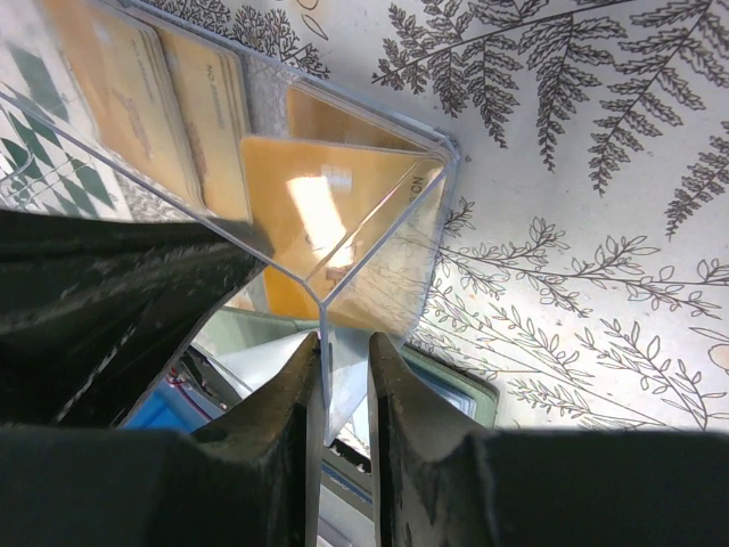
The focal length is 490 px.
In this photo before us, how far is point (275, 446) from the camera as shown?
62 millimetres

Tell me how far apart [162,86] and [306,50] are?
0.231 ft

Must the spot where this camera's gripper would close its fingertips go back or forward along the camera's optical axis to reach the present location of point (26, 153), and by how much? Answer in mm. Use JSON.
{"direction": "forward", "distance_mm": 228}

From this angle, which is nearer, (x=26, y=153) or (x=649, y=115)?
(x=649, y=115)

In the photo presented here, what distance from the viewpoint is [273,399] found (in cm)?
9.0

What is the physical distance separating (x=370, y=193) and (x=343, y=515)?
0.51 m

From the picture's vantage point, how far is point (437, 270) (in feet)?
0.57

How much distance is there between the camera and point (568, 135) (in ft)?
0.37

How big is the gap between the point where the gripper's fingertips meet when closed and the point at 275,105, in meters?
0.08

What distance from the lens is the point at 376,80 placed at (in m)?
0.14

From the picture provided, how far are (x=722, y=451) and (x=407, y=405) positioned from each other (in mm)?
59

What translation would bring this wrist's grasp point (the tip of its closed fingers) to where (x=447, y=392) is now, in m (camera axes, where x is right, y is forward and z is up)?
(0.041, 0.066, -0.032)

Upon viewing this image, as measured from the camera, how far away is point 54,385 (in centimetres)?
13.3

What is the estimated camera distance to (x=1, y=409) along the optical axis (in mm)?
117

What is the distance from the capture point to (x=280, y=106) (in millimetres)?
155

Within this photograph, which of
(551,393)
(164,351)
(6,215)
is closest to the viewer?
(6,215)

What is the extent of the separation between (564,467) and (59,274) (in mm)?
122

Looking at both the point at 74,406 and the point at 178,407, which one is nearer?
the point at 74,406

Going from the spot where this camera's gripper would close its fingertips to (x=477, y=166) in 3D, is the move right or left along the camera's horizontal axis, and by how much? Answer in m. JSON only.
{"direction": "right", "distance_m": 0.036}

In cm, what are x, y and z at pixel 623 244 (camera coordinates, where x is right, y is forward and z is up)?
(6.4, 12.3, 0.7)

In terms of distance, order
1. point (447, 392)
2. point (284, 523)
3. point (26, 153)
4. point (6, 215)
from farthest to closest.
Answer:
point (26, 153) > point (447, 392) > point (6, 215) > point (284, 523)

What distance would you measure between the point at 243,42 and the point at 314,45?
0.101ft

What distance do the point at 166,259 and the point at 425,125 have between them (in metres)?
0.08

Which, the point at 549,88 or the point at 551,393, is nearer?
the point at 549,88

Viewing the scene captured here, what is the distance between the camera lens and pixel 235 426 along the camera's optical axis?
0.08 meters

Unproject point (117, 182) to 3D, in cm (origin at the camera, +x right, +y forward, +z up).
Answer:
(-15.4, 30.2, 5.7)

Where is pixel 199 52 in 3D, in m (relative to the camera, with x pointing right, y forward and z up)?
(-0.056, 0.165, 0.075)
